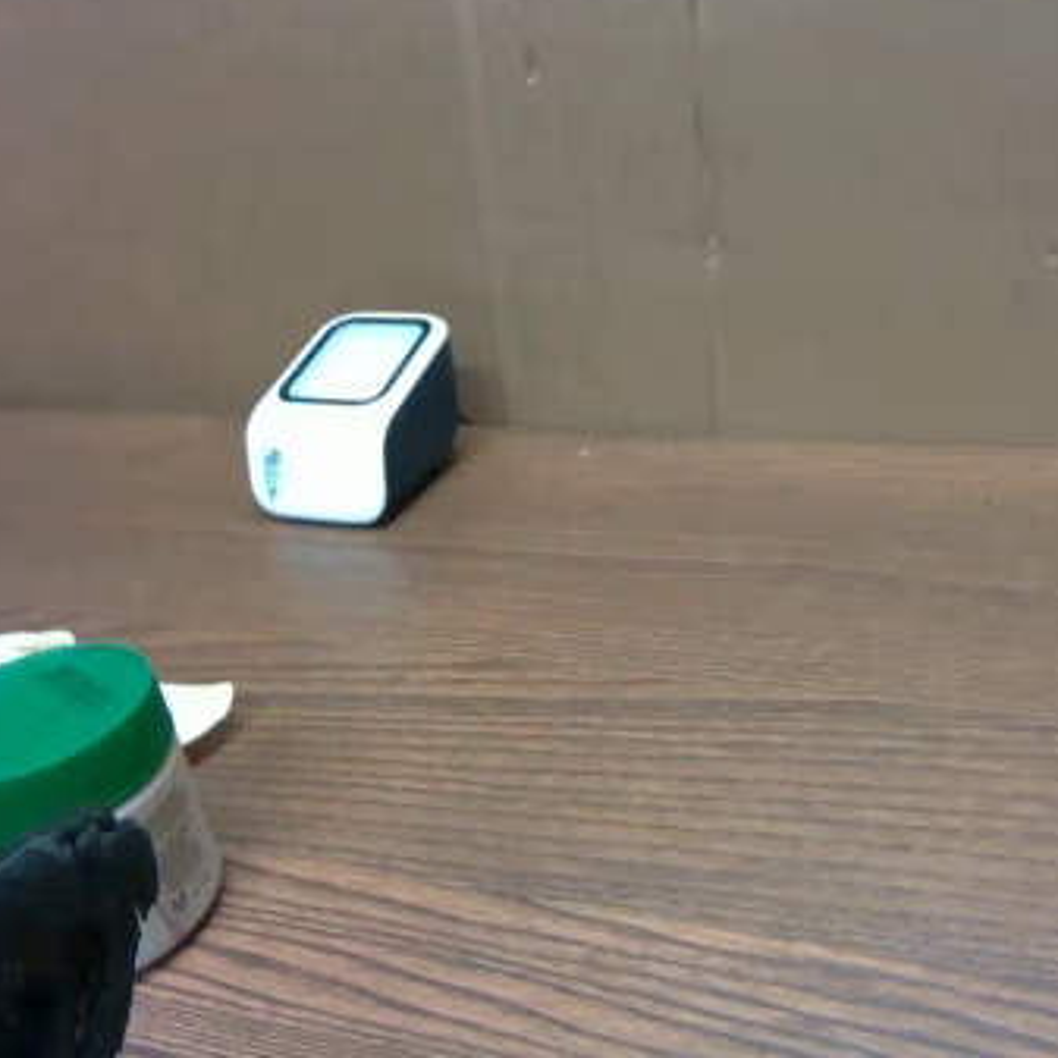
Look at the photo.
A robot reported the white box-shaped barcode scanner as the less distant object compared with the green-lidded jar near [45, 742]. Was that report accurate?
a: no
b: yes
a

If a function returns true when its first argument is nearer the camera, does `check(the white box-shaped barcode scanner, the green-lidded jar)` return true?
a: yes
b: no
b

Which side of centre, right or left, is the only one the green-lidded jar is absent from?
a: left
b: right
b

